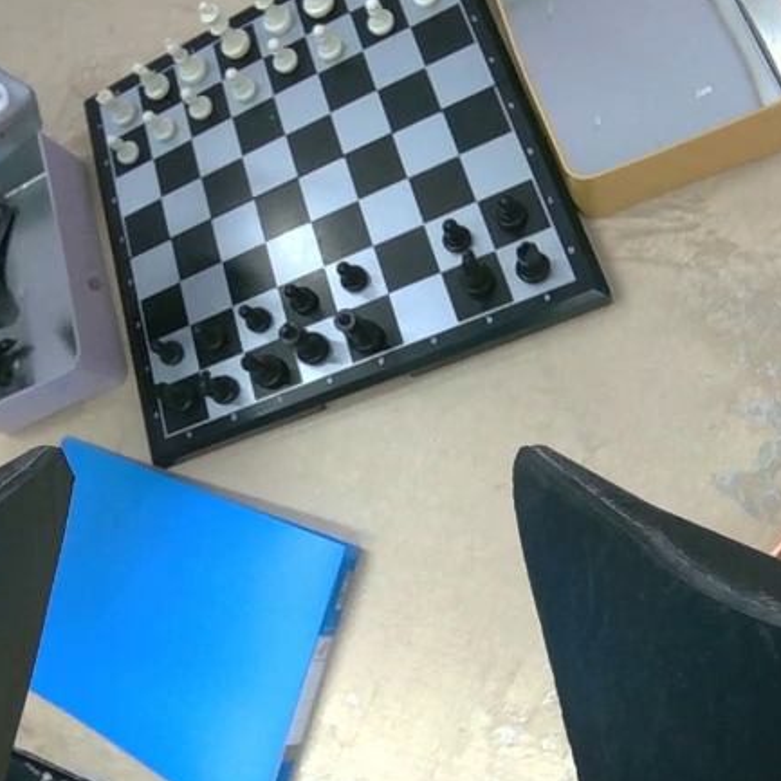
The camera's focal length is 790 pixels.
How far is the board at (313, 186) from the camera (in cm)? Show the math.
Actual span: about 28.1 cm
Opposite edges: (113, 260), (532, 107)
Apparent span = sqrt((532 - 113)^2 + (260 - 107)^2) = 446 px
Depth = focal length * actual span / apparent span = 790 * 28.1 / 446 = 49.8 cm
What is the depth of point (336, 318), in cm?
41.6
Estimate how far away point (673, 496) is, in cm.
38.1
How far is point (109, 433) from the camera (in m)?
0.521
